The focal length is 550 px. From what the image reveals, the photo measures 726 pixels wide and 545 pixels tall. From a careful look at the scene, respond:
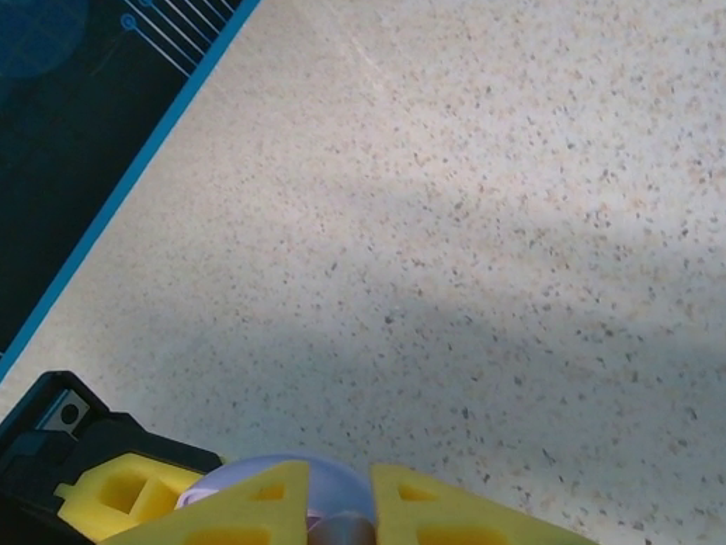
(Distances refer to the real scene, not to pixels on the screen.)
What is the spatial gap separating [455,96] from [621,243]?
0.16m

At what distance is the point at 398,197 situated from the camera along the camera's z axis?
1.116 ft

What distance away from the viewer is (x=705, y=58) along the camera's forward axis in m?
0.26

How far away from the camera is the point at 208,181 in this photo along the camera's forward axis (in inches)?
20.14

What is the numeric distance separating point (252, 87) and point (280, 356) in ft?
1.11

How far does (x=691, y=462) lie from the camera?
0.18 m

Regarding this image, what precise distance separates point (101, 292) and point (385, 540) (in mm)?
539

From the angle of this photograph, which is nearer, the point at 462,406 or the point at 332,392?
the point at 462,406

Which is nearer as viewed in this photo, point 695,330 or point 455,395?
point 695,330

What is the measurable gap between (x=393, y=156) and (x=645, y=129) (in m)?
0.15

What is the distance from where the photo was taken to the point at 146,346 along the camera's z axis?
43.0 cm

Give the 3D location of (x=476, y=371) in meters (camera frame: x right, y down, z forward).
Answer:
(0.051, 0.044, 0.248)

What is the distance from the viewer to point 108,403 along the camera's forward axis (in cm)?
42.3

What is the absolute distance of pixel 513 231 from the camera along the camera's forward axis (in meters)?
0.28

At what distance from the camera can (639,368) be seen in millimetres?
209

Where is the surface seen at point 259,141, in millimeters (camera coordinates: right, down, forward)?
(-93, -117, 490)

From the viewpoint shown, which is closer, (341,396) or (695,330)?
(695,330)
